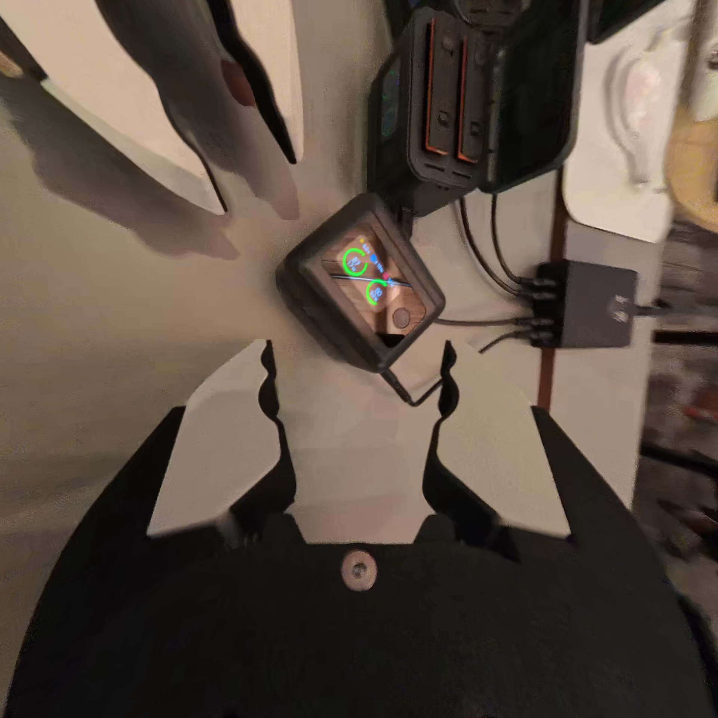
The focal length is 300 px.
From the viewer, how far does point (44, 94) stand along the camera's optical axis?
12.7 cm

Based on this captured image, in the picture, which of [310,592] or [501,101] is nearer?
[310,592]

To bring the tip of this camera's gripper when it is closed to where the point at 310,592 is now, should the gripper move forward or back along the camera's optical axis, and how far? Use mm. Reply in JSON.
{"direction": "back", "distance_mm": 97}

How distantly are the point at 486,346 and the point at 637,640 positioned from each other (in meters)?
0.20

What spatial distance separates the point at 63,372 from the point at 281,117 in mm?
148

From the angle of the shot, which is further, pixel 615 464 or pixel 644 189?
pixel 615 464

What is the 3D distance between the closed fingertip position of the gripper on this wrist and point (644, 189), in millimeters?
345

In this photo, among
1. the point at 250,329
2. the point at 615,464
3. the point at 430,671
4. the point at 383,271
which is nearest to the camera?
the point at 430,671

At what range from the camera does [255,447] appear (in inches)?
2.97

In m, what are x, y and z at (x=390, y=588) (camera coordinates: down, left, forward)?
(0.036, -0.005, 0.047)

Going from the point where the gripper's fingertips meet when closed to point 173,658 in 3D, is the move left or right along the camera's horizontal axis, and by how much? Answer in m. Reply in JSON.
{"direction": "left", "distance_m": 0.025}

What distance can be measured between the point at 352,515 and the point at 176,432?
162mm

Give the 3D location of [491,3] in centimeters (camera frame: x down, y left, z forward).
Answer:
(-18.0, -6.7, 15.3)

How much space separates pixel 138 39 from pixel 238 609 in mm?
220

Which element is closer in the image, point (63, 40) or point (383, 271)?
point (63, 40)

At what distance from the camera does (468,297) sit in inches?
9.01

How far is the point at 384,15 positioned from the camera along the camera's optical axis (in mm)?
181

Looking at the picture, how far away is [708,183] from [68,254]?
311mm

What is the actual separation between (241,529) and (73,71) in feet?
0.42

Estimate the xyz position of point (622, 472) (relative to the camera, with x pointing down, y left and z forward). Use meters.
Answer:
(0.128, -0.297, 0.340)

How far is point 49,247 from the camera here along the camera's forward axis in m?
0.13

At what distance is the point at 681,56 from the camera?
0.958 ft

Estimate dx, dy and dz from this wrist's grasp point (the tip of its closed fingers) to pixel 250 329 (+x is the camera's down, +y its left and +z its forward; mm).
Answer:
(-8, 61, 26)

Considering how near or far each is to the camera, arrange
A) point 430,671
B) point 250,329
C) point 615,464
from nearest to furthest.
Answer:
point 430,671 < point 250,329 < point 615,464

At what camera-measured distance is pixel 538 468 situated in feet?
0.23

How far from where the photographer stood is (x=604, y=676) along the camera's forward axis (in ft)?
0.13

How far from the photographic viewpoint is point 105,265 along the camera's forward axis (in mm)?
141
